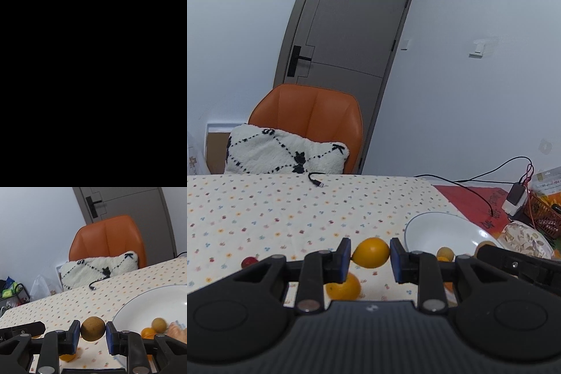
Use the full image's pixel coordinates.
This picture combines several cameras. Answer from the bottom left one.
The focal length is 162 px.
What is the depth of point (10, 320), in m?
0.520
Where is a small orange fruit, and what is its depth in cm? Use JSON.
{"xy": [148, 332], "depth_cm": 24.0}
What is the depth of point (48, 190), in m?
1.467
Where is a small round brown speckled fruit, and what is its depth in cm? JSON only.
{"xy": [92, 329], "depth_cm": 12.8}
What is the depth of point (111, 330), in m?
0.111
